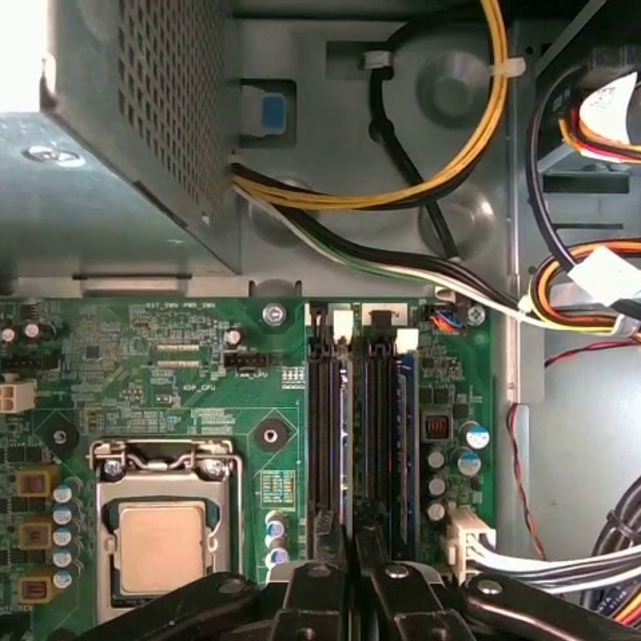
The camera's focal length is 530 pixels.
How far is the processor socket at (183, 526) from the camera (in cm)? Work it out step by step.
Physical span: about 5.0 cm
Opposite edges: (97, 531), (242, 524)
Apparent span = sqrt((242 - 97)^2 + (531 - 524)^2) = 145 px
Depth = focal length * physical span / apparent span = 530 * 5.0 / 145 = 18.3 cm
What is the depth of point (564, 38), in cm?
17.8
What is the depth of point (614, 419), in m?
0.208
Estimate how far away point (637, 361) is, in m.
0.208
